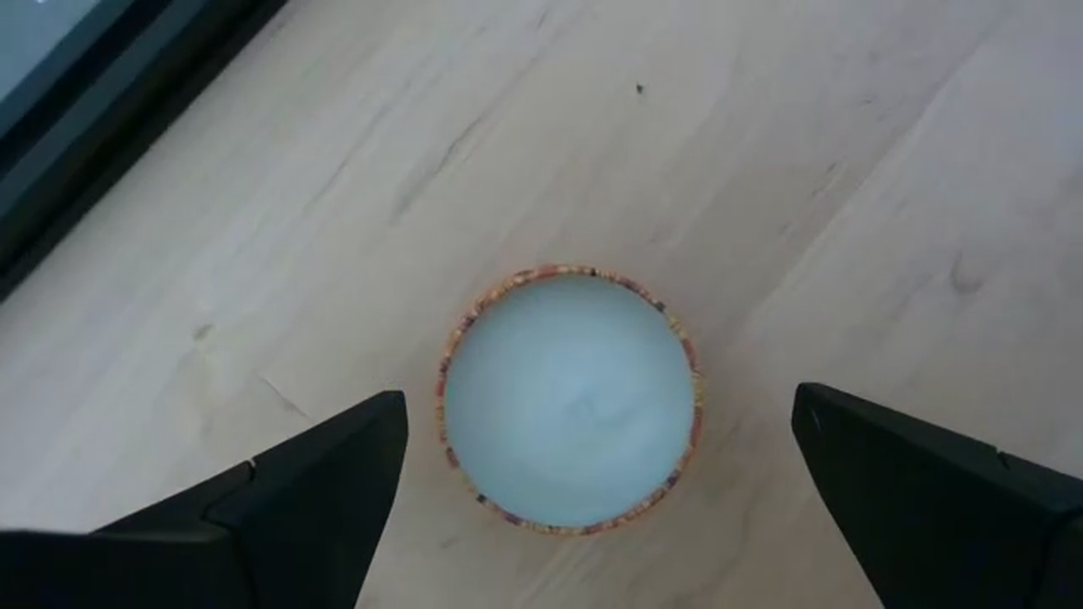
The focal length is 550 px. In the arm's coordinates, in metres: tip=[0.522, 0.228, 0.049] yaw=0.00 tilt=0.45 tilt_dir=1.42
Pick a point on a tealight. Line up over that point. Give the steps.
Tealight: at (571, 398)
Spot straight below the gripper: (586, 400)
Gap right in the picture ≈ -0.003 m
Gap up in the picture ≈ 0.001 m
Picture right, in the arm's axes = (cos(yaw), sin(yaw)) = (cos(0.00), sin(0.00)) = (1.000, 0.000)
Picture up, in the arm's axes = (-sin(yaw), cos(yaw)) = (0.000, 1.000)
Move = gap right × picture right + gap up × picture up = -0.003 × (1.000, 0.000) + 0.001 × (0.000, 1.000) = (-0.003, 0.001) m
Target = tip + move = (0.522, 0.228) + (-0.003, 0.001) = (0.519, 0.229) m
Distance to move = √((-0.003)² + 0.001²) = 0.003 m
Lined up before moving (within 0.02 m)? 0.003 < 0.02, so yes
